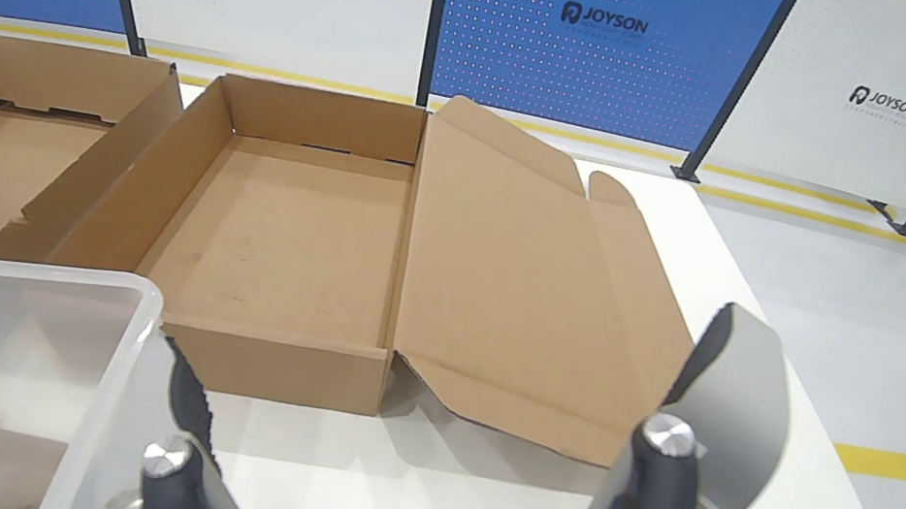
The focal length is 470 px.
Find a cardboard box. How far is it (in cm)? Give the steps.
Location: (312, 236)
Edge pixels: (101, 198), (678, 309)
Span in the image = √((678 − 101)² + (309 − 198)²) = 588 px
Actual span ≈ 48.2 cm
Depth = focal length × actual span / span in the image = 470 × 48.2 / 588 = 38.5 cm
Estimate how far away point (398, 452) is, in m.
0.30
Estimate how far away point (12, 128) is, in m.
0.45
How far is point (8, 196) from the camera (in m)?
0.39
